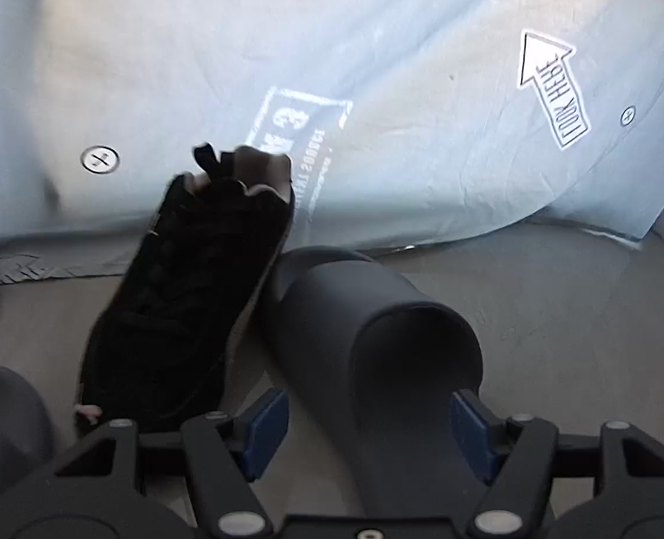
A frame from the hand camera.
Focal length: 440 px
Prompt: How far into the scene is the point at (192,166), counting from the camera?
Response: About 33.2 cm

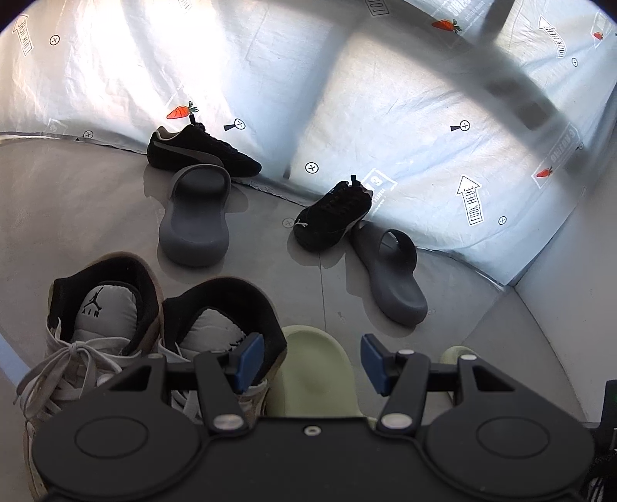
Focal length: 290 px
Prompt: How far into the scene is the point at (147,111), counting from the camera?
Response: About 49.9 cm

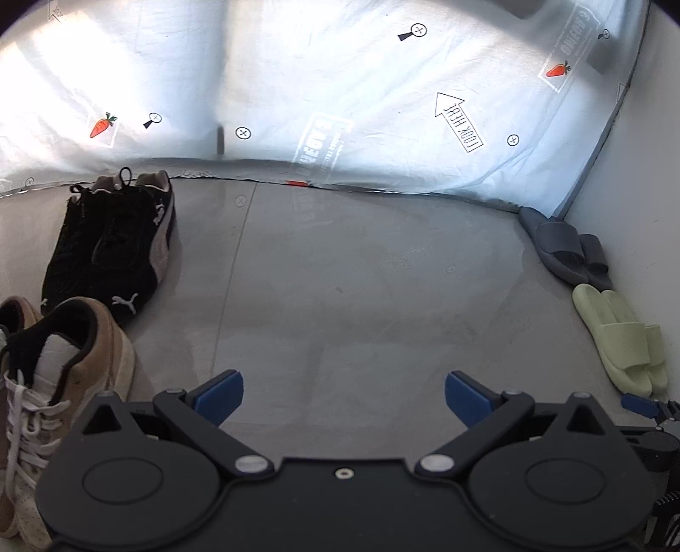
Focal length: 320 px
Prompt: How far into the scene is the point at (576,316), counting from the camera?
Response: About 46.7 cm

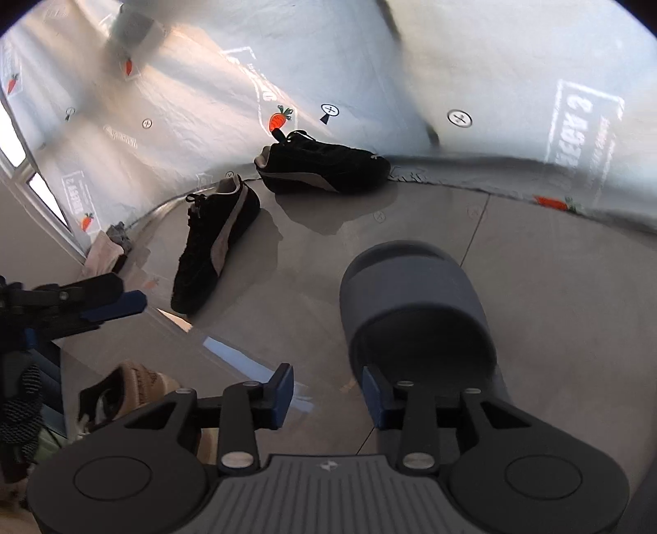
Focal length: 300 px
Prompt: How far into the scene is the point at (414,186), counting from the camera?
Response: About 39.3 cm

